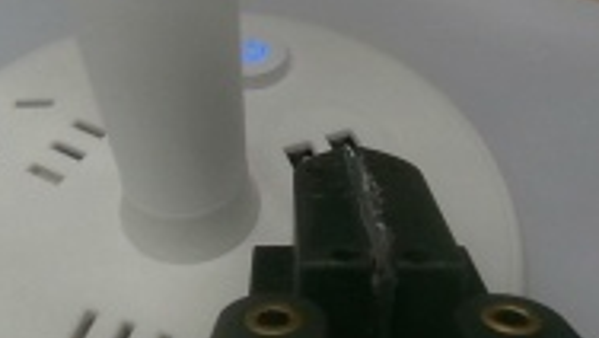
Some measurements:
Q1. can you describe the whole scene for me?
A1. a round white base with a thick white post rising from it sits on a plain pale surface. there are small dark slots cut into the base and a glowing blue spot on a raised button behind the post. a black gripper with two brass-coloured rings reaches in from the bottom of the view.

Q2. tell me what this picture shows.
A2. a black gripper is held over a round white base that has a white post and a small blue light on it.

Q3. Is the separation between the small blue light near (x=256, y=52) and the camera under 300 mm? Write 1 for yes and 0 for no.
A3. 1

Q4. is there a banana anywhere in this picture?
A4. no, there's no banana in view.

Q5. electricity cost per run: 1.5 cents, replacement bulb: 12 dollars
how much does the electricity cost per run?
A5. 1.5 cents

